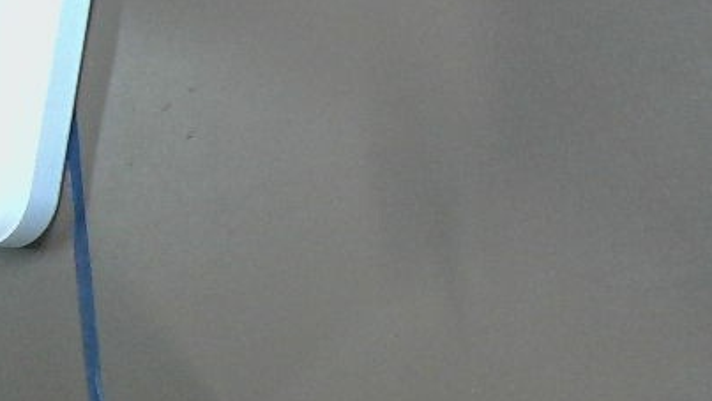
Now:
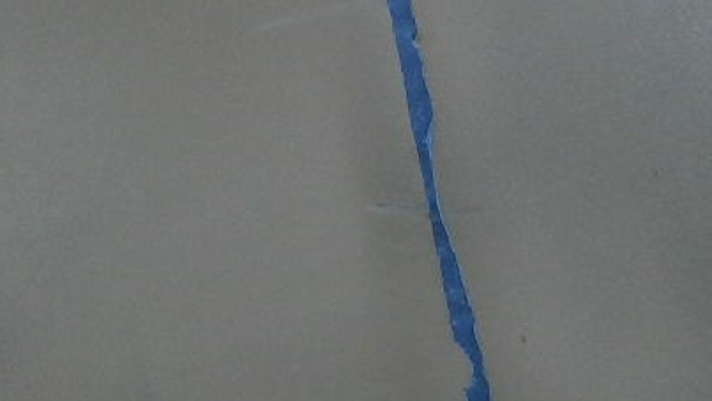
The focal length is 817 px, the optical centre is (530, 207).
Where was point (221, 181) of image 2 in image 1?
out of view
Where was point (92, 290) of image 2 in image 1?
[528, 191]
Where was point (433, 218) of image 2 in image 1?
out of view
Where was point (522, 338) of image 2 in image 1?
out of view
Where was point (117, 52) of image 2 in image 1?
out of view
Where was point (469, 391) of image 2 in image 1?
out of view
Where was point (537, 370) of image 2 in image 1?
out of view
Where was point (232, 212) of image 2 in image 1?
out of view
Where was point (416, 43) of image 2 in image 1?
out of view
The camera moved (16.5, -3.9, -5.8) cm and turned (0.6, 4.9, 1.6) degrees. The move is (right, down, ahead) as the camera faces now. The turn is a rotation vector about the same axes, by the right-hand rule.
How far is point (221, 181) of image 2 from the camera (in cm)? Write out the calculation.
Match in image 1: out of view, so can't triangulate
Depth by eye ≈ 34.1 cm
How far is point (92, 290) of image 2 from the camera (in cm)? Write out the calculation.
Match in image 1: (528, 191)
Lens distortion: small
Corrected for the turn = (528, 191) rotated by (-0.6, -4.9, -1.6) degrees = (458, 201)
Disparity in x = 458 - 92 = 366 px
Pixels from centre = 458 - 530 = -72 px
Depth = (focal length × move right - pixels from centre × move ahead) / disparity = (817 × 16.5 - (-72) × (-5.8)) / 366 = (13480.5 - 417.6) / 366 = 13062.9 / 366 = 35.7 cm
